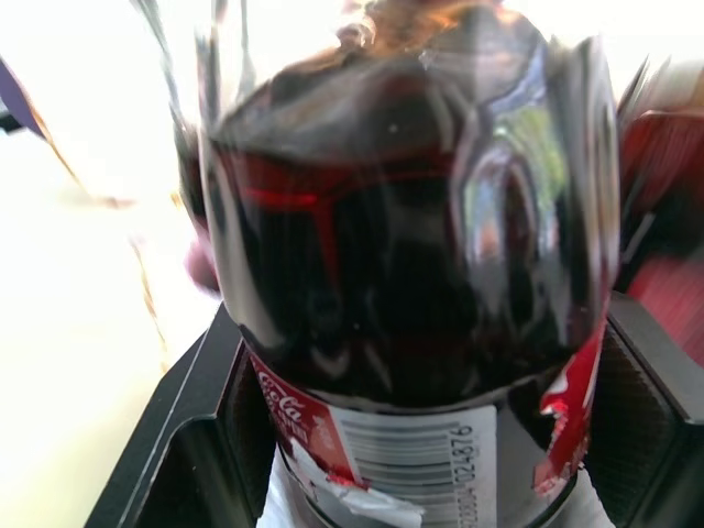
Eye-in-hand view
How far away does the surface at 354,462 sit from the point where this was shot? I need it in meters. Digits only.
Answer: 0.057
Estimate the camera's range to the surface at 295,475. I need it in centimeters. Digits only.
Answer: 6.7
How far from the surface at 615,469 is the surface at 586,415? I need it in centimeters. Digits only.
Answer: 1.1
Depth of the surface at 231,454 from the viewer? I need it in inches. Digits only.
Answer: 2.4
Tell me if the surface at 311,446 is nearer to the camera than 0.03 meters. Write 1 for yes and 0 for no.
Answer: 0
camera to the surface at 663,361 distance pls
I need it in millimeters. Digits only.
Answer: 60
